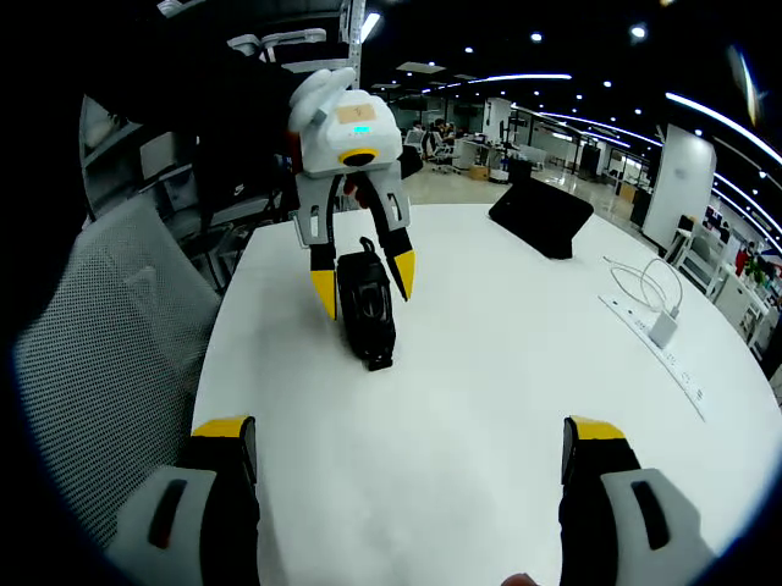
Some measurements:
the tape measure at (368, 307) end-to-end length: 4.4 inches
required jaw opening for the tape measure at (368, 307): 1.8 inches
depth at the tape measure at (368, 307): 8.8 inches
